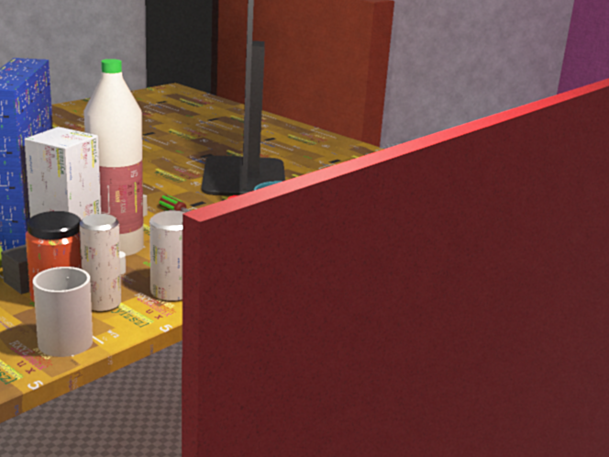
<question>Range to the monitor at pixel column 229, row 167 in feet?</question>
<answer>5.8 ft</answer>
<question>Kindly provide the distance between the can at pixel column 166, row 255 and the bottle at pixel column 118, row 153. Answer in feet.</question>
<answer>0.7 ft</answer>
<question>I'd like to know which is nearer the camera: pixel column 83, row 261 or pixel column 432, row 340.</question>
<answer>pixel column 432, row 340</answer>
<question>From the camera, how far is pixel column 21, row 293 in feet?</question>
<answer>4.0 ft</answer>
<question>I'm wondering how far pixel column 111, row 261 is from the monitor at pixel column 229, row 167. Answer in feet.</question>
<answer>2.1 ft</answer>
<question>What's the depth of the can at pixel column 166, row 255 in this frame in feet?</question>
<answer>3.9 ft</answer>
